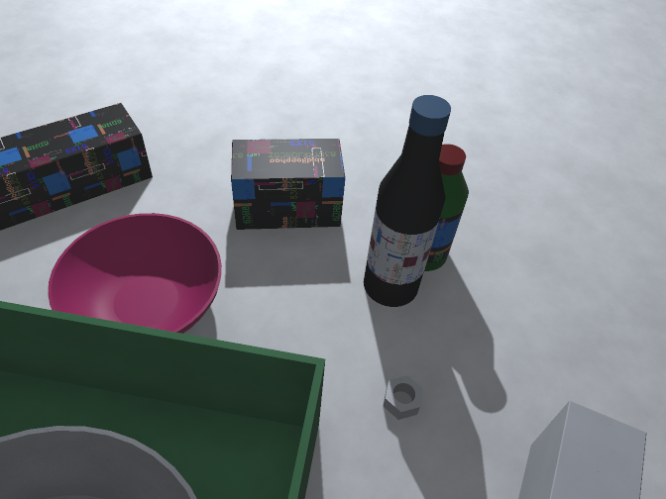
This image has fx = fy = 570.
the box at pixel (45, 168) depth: 610 millimetres
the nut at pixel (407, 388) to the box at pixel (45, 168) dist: 441 millimetres
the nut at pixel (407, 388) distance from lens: 529 millimetres
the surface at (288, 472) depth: 480 millimetres
